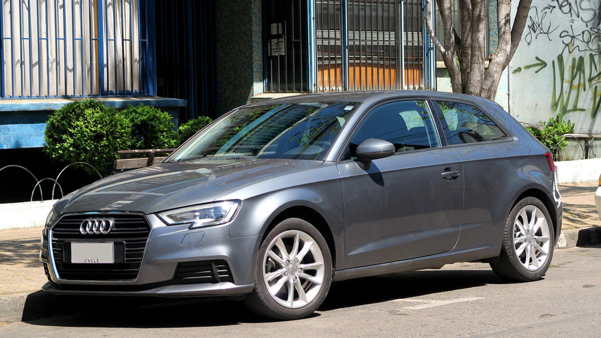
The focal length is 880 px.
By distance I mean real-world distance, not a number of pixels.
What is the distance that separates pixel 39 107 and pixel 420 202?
7.52 meters

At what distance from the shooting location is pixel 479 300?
22.1 ft

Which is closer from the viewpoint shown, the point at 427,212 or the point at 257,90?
the point at 427,212

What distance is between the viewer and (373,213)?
20.9 feet

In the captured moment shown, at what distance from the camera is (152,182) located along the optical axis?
615 cm

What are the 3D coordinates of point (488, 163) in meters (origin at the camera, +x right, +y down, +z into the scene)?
(1.55, -0.05, 7.22)

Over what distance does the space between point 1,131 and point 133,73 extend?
7.61ft

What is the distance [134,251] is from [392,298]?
2326mm

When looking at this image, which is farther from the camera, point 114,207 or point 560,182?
point 560,182

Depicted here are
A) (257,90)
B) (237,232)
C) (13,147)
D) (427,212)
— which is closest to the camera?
(237,232)

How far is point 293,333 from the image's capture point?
5570mm

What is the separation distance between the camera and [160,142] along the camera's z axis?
42.1 feet

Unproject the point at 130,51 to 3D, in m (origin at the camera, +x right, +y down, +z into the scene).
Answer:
(-2.66, -1.84, 13.71)

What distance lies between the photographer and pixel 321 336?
18.0ft

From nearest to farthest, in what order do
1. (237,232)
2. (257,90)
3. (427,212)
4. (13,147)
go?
1. (237,232)
2. (427,212)
3. (13,147)
4. (257,90)

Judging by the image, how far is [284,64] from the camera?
16.1 meters

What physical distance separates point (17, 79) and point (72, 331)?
754 centimetres

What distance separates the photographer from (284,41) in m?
16.0

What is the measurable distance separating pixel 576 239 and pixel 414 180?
4645 mm

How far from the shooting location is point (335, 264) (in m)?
6.21

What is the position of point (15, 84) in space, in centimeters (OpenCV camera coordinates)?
(-411, -121, 1263)

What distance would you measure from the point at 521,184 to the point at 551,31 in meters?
12.2

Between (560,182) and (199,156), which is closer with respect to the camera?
(199,156)
